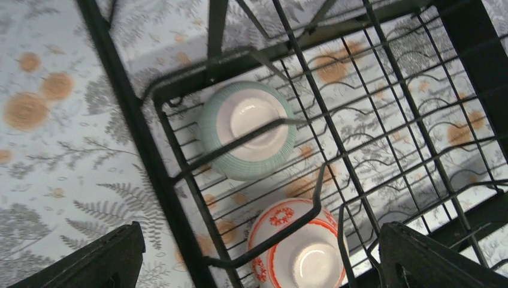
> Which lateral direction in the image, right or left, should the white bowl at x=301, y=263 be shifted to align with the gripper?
left
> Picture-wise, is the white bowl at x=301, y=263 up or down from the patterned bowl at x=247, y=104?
down
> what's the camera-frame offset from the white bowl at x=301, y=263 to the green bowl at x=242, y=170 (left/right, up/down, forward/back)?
54mm left, 82mm up and 22mm forward
